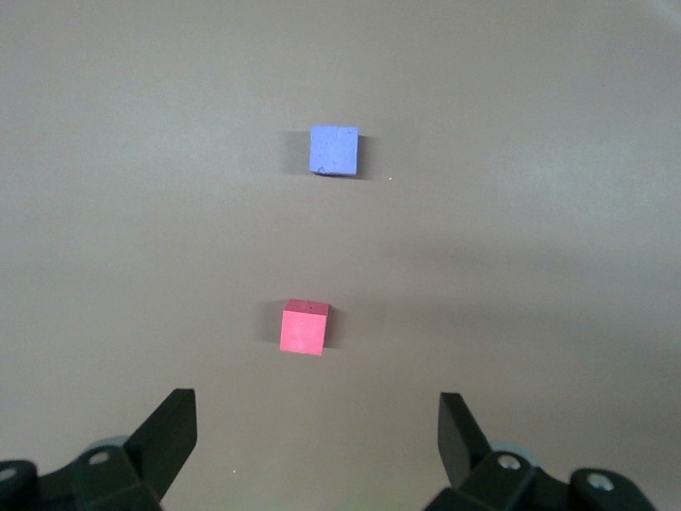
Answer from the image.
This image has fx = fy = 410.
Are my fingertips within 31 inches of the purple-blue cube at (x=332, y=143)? yes
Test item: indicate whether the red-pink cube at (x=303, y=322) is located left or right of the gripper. left
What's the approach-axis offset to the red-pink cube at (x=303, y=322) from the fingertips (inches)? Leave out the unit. 16.0
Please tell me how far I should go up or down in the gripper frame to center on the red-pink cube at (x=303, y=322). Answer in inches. 2.3 down
